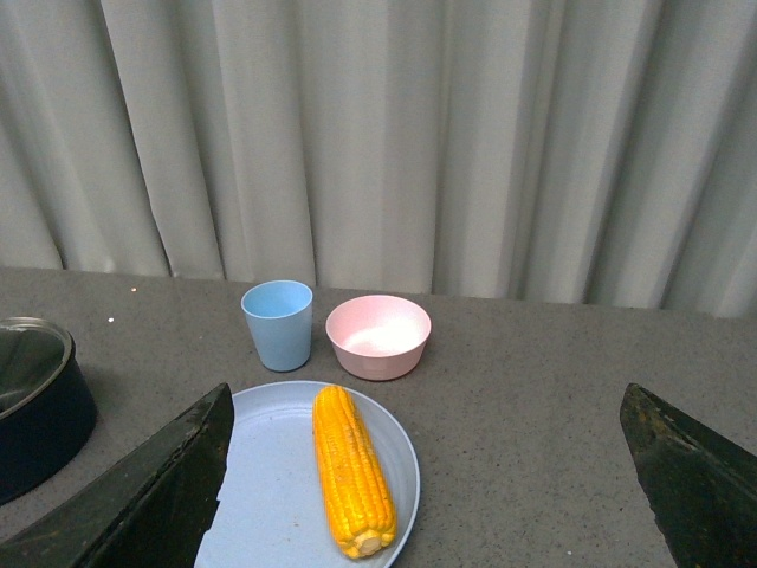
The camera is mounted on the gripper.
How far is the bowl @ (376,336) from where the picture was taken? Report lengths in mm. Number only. 586
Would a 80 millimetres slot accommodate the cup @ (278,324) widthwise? yes
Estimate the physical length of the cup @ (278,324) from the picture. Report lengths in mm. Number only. 103
